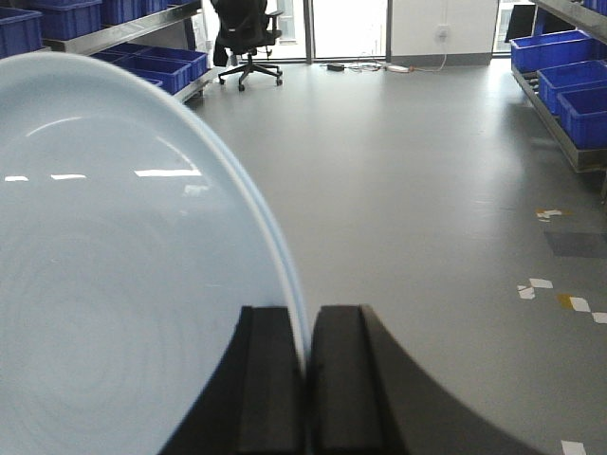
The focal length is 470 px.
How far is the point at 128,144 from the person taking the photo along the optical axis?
173mm

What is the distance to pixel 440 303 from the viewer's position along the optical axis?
1.57 m

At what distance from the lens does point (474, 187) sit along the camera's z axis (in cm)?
226.2

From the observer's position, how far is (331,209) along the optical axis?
2.17 meters

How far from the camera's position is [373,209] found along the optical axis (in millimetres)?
2154

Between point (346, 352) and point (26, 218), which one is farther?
point (26, 218)

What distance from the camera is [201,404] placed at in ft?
0.27

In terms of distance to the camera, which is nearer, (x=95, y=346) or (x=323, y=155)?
(x=95, y=346)

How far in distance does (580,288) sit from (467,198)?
68.9 cm

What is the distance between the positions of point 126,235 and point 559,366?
1432 mm

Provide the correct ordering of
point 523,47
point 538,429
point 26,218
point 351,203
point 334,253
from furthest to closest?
point 523,47, point 351,203, point 334,253, point 538,429, point 26,218

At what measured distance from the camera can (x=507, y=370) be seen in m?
1.32

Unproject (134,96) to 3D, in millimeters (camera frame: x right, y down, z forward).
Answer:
(-54, -37, 150)

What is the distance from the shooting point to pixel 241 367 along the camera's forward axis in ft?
0.30

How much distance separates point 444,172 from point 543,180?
1.497ft

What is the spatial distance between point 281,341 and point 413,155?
2635 mm

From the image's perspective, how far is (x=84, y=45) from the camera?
237.9cm

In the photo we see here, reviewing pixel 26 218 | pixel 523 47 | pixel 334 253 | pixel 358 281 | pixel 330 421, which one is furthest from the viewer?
pixel 523 47

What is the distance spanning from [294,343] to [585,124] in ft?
7.51

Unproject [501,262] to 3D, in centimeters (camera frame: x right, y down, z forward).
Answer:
(72.9, 18.8, 174.3)

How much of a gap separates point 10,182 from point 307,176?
2.30 m

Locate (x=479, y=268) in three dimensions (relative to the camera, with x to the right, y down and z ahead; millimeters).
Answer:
(638, 209, 1714)
